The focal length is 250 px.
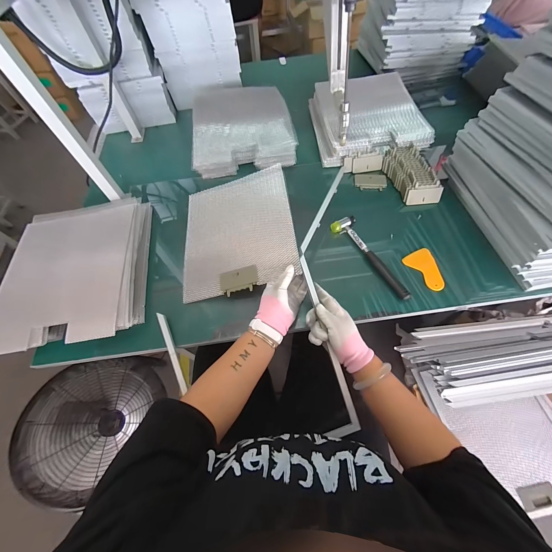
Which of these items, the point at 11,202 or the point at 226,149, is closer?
the point at 226,149

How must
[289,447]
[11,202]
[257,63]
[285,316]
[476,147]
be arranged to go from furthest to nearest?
[11,202] > [257,63] > [476,147] > [285,316] > [289,447]

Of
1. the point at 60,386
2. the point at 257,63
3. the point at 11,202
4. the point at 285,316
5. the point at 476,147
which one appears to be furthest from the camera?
the point at 11,202

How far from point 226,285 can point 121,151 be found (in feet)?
2.359

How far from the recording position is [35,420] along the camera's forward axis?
2.510ft

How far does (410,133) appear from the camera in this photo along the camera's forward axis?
0.694 meters

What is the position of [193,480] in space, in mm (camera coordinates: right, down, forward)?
(-81, 202, 249)

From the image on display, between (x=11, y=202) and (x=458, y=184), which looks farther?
(x=11, y=202)

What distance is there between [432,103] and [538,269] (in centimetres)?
85.0

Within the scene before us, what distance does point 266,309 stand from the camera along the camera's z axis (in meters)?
0.479

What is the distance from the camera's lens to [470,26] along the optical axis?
78.3 cm

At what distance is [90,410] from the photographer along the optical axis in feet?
2.783

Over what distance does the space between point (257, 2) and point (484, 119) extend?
208.7 cm

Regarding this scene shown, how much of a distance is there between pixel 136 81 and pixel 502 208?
1027mm

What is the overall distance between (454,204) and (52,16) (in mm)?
1117

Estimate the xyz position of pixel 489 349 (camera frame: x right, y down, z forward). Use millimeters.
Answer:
(551, 190, 651)

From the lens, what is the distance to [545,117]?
0.439 m

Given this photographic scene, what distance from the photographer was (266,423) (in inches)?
25.94

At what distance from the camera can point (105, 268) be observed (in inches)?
24.87

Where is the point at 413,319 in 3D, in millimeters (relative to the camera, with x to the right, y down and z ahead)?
(613, 196, 1129)

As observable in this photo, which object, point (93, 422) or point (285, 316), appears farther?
point (93, 422)

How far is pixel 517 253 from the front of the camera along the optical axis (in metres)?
0.515

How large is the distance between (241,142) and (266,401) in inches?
27.86
